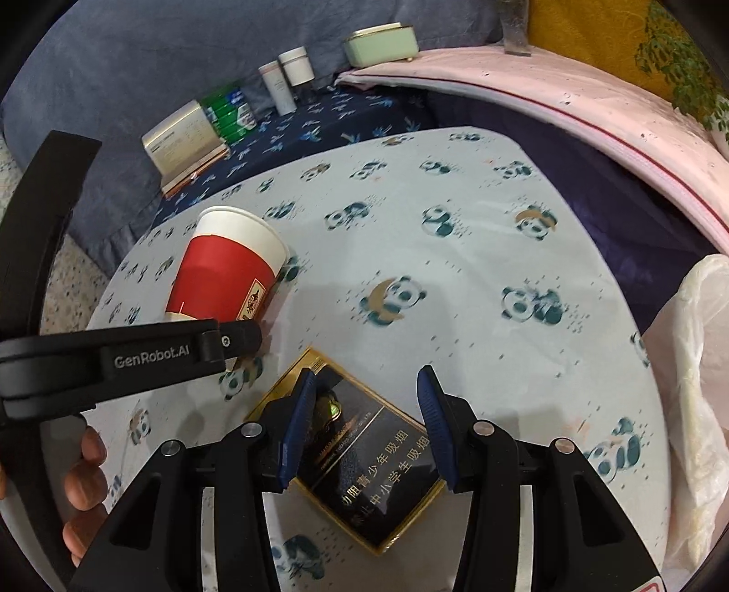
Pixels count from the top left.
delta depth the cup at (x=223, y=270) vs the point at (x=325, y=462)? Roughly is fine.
Around 3 centimeters

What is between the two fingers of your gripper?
A flat black and gold box with Chinese writing is between the fingers.

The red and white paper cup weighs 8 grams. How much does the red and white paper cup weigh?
The red and white paper cup weighs 8 grams.

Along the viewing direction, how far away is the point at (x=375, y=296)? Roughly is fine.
Around 16 centimeters

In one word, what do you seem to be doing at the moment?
Grasping

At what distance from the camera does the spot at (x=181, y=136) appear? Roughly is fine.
Around 58 centimeters

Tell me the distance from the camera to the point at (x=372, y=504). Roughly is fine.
Around 9 centimeters

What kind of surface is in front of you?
A table with a panda-print cover

